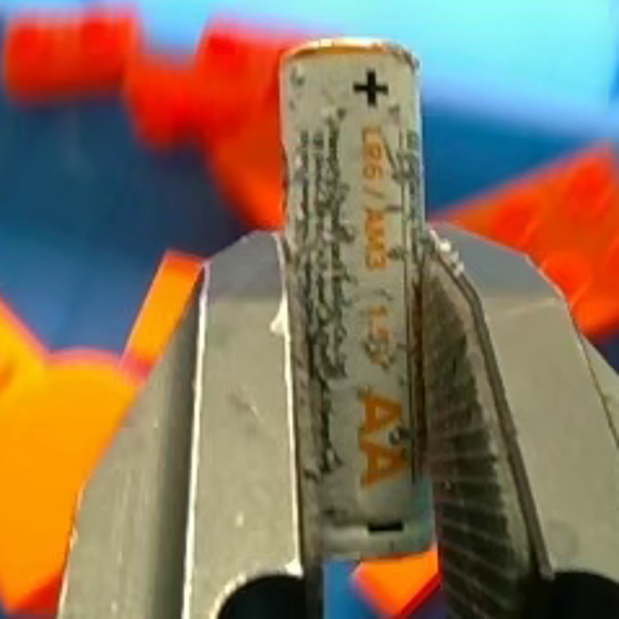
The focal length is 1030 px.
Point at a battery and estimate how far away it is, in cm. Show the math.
Location: (353, 296)
Opposite edges: (352, 39), (357, 557)
Span in the image = √((357 - 352)² + (557 - 39)²) = 518 px
True span ≈ 4.7 cm
Distance from the camera = focal length × true span / span in the image = 1030 × 4.7 / 518 = 9.3 cm
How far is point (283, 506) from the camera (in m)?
0.061
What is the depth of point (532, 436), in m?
0.066
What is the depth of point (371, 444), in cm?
9.1
